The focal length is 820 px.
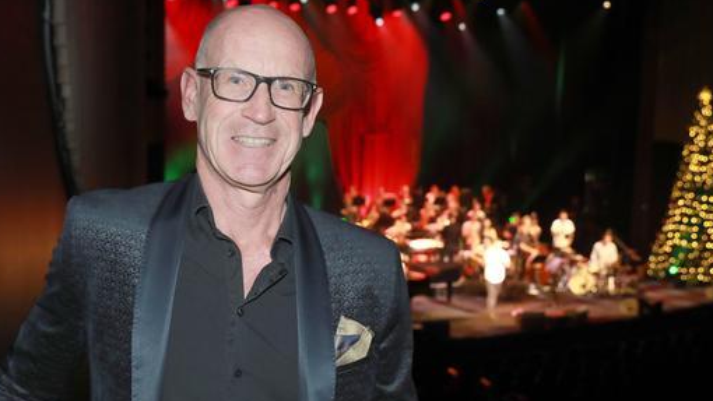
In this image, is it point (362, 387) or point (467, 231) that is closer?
point (362, 387)

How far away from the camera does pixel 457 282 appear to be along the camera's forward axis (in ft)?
38.4

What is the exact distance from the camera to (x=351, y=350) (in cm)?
177

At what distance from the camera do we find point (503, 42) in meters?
16.5

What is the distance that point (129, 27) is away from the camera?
17.1 feet

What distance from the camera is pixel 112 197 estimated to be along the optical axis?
177cm

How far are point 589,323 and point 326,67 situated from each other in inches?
290

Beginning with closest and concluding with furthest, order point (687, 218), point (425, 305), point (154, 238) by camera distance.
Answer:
1. point (154, 238)
2. point (425, 305)
3. point (687, 218)

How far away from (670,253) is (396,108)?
19.4ft

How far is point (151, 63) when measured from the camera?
1005cm

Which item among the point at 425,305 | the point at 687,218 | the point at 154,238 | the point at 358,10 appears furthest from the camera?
the point at 358,10

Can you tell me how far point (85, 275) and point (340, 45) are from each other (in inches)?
536

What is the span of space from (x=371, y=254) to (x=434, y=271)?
30.7ft

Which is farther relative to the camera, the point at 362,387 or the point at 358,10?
the point at 358,10

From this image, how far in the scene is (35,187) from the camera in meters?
2.81

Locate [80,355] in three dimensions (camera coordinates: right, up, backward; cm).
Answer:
(-58, -33, -175)

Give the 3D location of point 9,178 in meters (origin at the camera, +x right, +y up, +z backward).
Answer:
(-1.04, 0.07, -2.51)

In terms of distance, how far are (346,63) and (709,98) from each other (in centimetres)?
637

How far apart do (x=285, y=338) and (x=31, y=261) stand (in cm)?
155

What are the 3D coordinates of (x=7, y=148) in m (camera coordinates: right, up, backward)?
(-1.03, 0.15, -2.47)

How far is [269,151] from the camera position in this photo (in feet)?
5.60

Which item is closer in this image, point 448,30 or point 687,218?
point 687,218

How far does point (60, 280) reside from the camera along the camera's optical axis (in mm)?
1717
